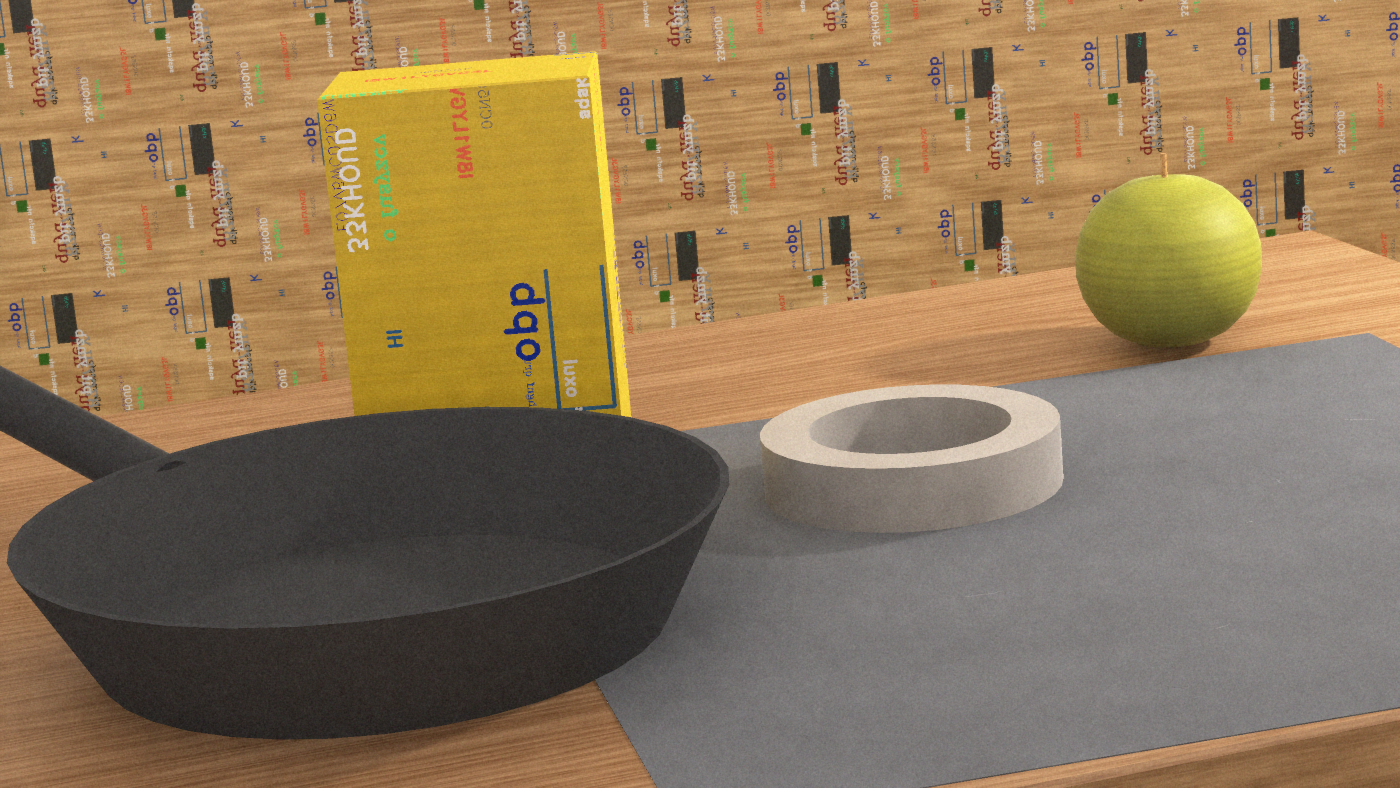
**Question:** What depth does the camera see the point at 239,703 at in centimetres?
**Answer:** 92.1 cm.

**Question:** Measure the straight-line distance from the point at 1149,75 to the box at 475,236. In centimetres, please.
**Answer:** 324.4 cm.

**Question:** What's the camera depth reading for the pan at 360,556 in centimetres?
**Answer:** 109.0 cm.

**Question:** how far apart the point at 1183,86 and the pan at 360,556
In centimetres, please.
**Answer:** 332.2 cm.

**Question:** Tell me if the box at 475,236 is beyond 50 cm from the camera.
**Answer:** Yes.

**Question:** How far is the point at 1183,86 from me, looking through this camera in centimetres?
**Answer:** 427.4 cm.

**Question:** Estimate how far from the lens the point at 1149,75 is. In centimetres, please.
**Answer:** 426.6 cm.

